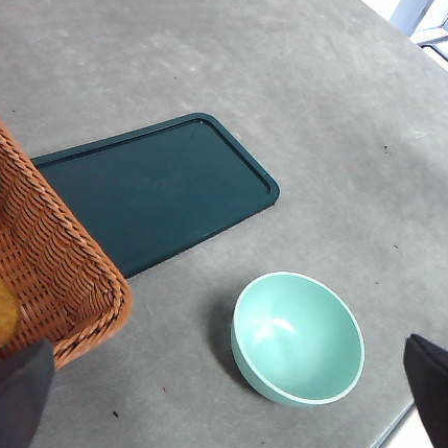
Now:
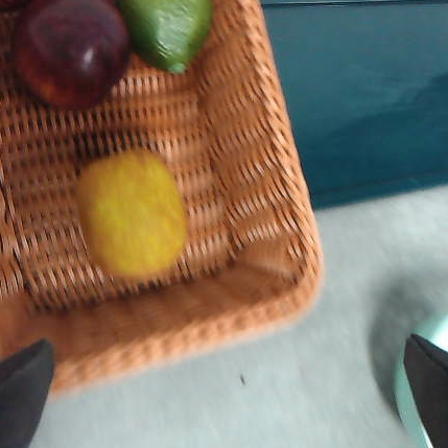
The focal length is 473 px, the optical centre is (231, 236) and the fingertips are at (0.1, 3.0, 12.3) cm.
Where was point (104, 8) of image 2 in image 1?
out of view
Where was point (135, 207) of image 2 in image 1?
out of view
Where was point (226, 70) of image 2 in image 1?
[18, 201]
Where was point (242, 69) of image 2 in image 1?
[28, 194]
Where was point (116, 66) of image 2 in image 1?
out of view
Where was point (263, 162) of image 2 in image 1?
[63, 242]
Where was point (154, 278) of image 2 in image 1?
[1, 346]
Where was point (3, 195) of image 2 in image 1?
out of view
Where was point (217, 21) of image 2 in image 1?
[2, 175]
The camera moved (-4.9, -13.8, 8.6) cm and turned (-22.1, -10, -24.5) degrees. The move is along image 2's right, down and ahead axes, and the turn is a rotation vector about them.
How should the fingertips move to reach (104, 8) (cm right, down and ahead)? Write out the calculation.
Same point in image 1: out of view, so can't triangulate
Depth ~ 24.8 cm
Right of the camera = (x - centre x) * depth / focal length = (104 - 231) * 24.8 / 473 = -6.7 cm
Down from the camera = (y - centre y) * depth / focal length = (8 - 236) * 24.8 / 473 = -12.0 cm
Offset = (right, down, depth) - fingertips = (-6.7, -12.0, 24.8) - (0.1, 3.0, 12.3) = (-6.8, -15.0, 12.5) cm
Between the fingers? no
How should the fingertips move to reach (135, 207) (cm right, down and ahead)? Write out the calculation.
Same point in image 1: out of view, so can't triangulate
Depth ~ 24.9 cm
Right of the camera = (x - centre x) * depth / focal length = (135 - 231) * 24.9 / 473 = -5.1 cm
Down from the camera = (y - centre y) * depth / focal length = (207 - 236) * 24.9 / 473 = -1.5 cm
Offset = (right, down, depth) - fingertips = (-5.1, -1.5, 24.9) - (0.1, 3.0, 12.3) = (-5.2, -4.5, 12.6) cm
Between the fingers? no
